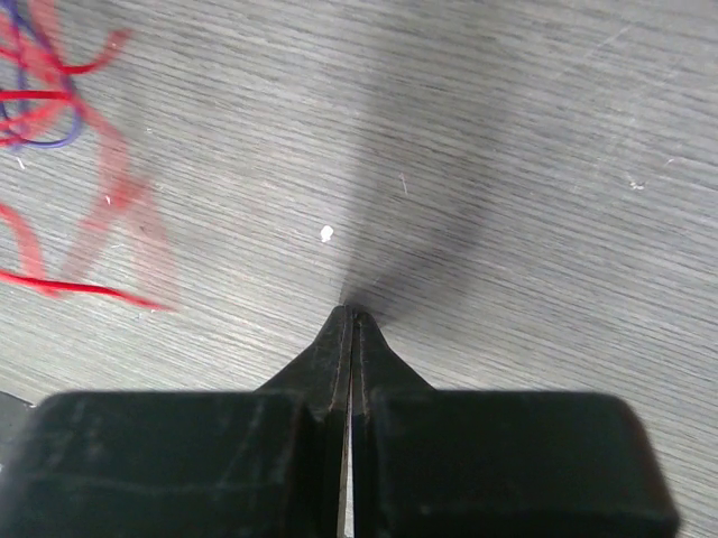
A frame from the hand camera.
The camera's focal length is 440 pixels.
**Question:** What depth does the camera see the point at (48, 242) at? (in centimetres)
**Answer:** Depth: 17.3 centimetres.

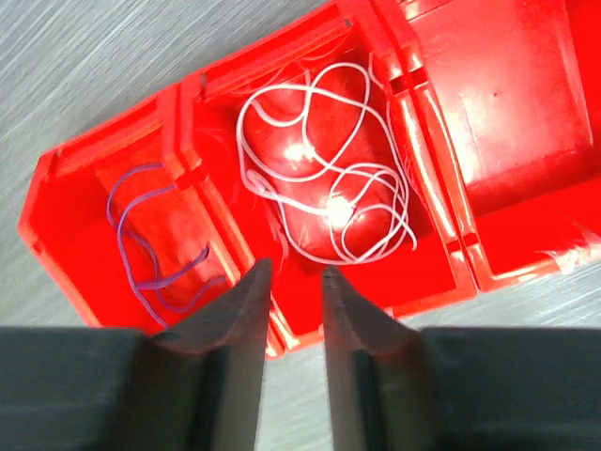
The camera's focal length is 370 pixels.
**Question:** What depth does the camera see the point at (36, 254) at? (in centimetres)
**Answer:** Depth: 23.0 centimetres.

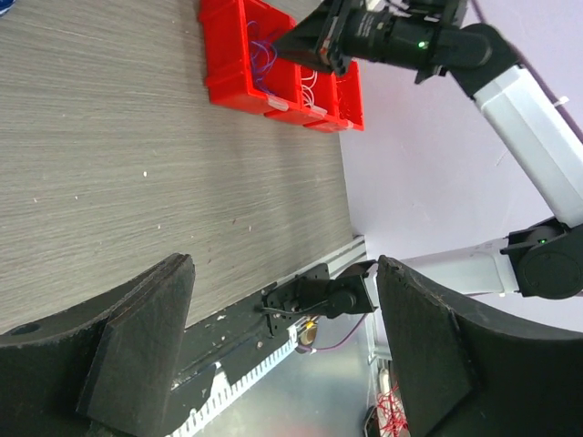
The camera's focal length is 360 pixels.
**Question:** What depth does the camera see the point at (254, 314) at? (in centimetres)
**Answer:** Depth: 53.8 centimetres.

